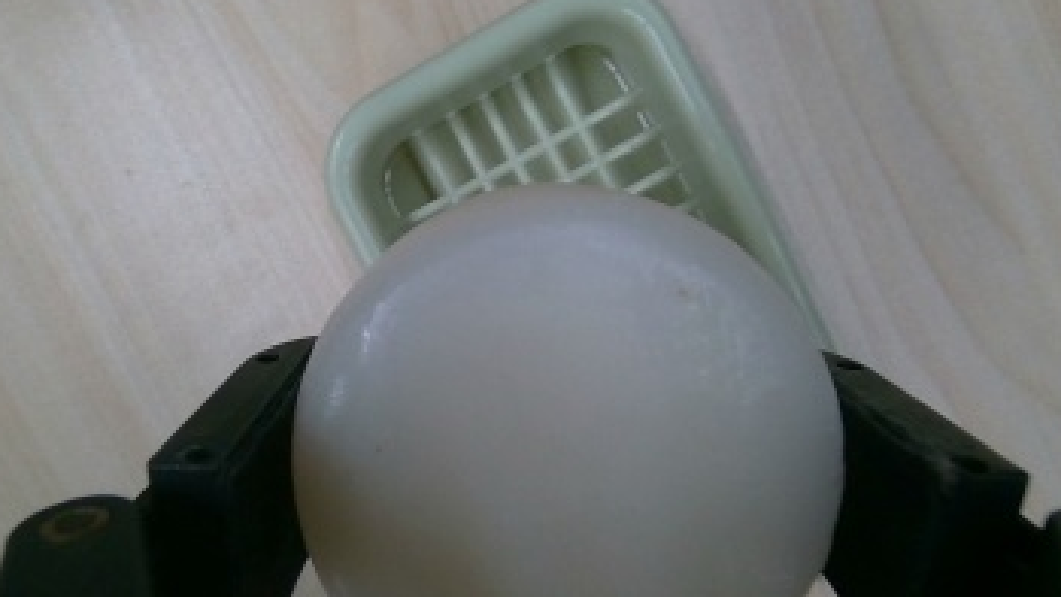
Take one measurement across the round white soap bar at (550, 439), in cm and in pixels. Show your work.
Physical size ≈ 6.1 cm
Endpoints: (295, 439), (838, 439)
Size in pixels = 838 - 295 = 543 px
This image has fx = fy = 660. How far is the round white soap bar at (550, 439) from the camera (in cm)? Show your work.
Distance from the camera = focal length * physical size / size in pixels = 660 * 6.1 / 543 = 7.4 cm
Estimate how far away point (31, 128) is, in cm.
18.1
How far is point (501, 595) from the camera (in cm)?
7.3
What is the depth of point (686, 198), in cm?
15.7
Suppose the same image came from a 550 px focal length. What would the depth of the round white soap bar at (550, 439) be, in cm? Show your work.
Distance from the camera = focal length * physical size / size in pixels = 550 * 6.1 / 543 = 6.2 cm
